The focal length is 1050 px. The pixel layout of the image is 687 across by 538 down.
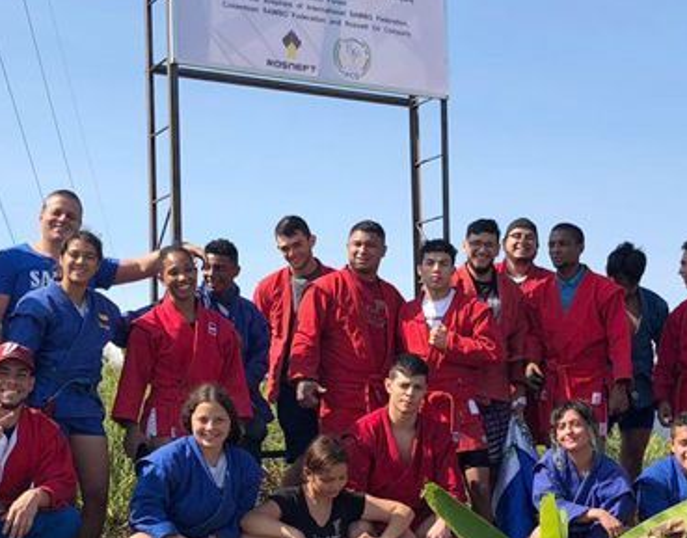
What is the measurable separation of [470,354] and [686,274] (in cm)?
160

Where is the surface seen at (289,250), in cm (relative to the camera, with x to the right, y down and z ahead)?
(-33, -11, 636)

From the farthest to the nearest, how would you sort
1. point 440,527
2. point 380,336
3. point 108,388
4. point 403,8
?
point 403,8, point 108,388, point 380,336, point 440,527

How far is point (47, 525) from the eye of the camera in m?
4.68

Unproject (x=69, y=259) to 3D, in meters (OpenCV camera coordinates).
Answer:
(-1.35, -0.04, 5.15)

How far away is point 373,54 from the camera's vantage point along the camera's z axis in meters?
10.7

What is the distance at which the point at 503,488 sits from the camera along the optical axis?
547 centimetres

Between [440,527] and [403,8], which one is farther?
[403,8]

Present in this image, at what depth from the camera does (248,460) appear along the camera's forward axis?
4.88 m

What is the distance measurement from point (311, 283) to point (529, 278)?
1.31m

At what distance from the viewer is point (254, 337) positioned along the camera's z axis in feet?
19.2

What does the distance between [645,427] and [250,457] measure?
285 cm

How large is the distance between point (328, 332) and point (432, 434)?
89 centimetres

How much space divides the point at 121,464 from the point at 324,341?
1678mm

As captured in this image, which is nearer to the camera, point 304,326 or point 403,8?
point 304,326

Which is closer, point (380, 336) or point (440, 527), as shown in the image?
point (440, 527)

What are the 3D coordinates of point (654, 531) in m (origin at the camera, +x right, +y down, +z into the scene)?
(0.89, 0.75, 2.96)

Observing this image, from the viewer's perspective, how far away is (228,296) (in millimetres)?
5871

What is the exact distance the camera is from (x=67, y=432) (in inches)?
203

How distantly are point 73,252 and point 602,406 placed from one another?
10.3ft

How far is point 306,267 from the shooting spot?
6377mm

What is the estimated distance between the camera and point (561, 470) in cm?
515

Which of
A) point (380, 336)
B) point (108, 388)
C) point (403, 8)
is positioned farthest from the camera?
point (403, 8)
